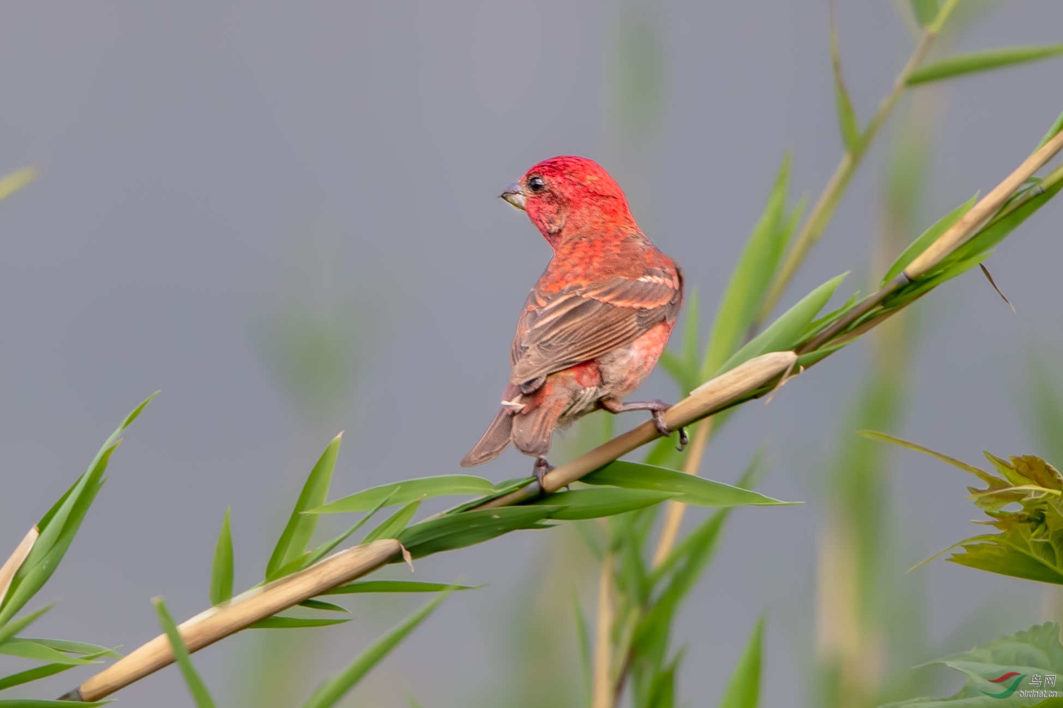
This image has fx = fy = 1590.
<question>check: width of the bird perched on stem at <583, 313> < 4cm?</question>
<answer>No.</answer>
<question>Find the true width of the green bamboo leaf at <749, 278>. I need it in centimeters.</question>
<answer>About 1.5cm.</answer>
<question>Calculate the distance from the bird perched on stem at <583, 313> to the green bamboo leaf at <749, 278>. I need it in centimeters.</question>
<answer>Close to 10.2cm.</answer>
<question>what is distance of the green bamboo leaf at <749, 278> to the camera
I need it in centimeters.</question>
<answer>Maybe 56.9cm.</answer>
